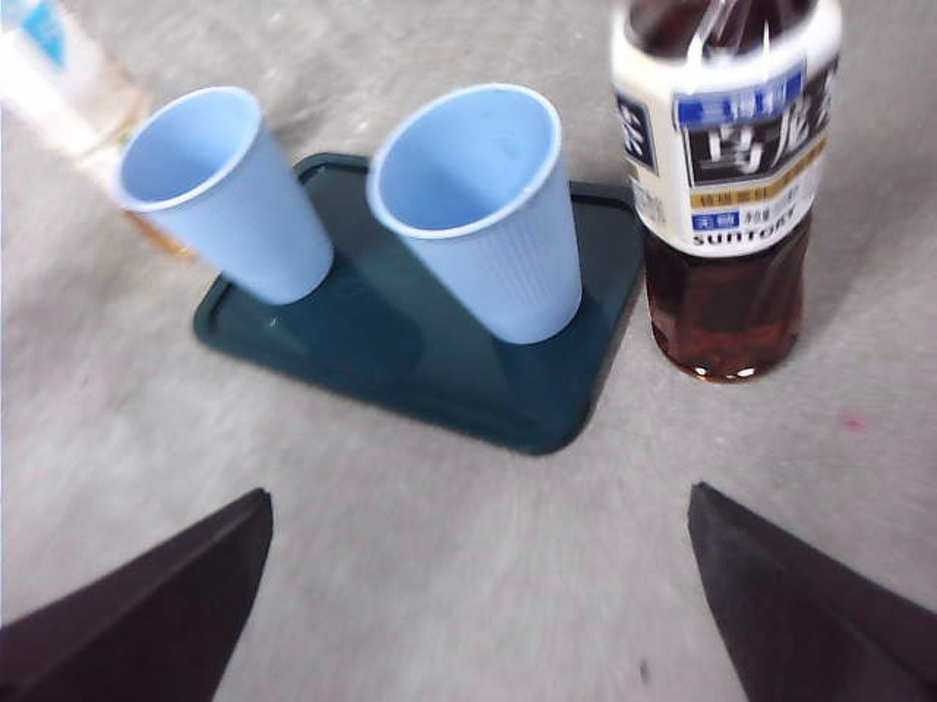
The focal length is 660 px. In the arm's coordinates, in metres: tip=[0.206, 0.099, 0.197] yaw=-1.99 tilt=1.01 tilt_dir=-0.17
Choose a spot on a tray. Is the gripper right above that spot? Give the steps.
Tray: at (439, 373)
Where the gripper would land: (642, 662)
Offset right in the picture ~ -0.086 m
Offset up in the picture ~ 0.142 m
Picture right, in the arm's axes = (cos(yaw), sin(yaw)) = (cos(-1.99), sin(-1.99)) = (-0.407, -0.913)
Picture up, in the arm's axes = (-sin(yaw), cos(yaw)) = (0.913, -0.407)
Move = offset right * picture right + offset up * picture up = -0.086 * (-0.407, -0.913) + 0.142 * (0.913, -0.407) = (0.165, 0.021) m
New position = tip + move = (0.206, 0.099) + (0.165, 0.021) = (0.371, 0.120) m
Length of the move = sqrt(0.165**2 + 0.021**2) = 0.166 m
Lined up (within 0.02 m)? 0.166 >= 0.02, so no
